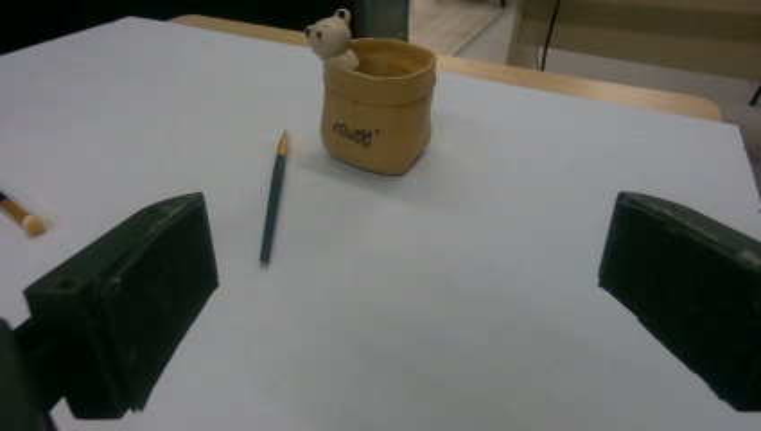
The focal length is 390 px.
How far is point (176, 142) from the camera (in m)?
0.34
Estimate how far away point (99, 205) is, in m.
0.28
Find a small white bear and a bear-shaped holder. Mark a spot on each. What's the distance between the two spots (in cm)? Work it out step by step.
Small white bear: pixel (329, 35), depth ≈ 24.5 cm
Bear-shaped holder: pixel (379, 96), depth ≈ 25.1 cm
Gap across the image ≈ 4.9 cm
Depth gap = 25.1 - 24.5 = 0.6 cm
Straight-line distance = √(gap across the image² + depth gap²) = √(4.9² + 0.6²) = 4.9 cm
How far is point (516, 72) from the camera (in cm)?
47.7
